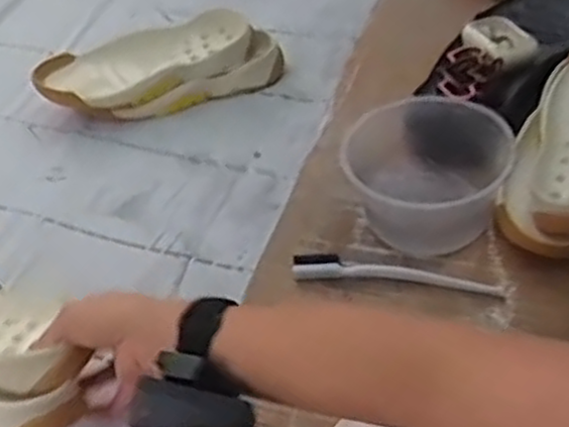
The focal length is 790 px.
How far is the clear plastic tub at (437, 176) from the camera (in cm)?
65.6
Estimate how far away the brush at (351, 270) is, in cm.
64.1
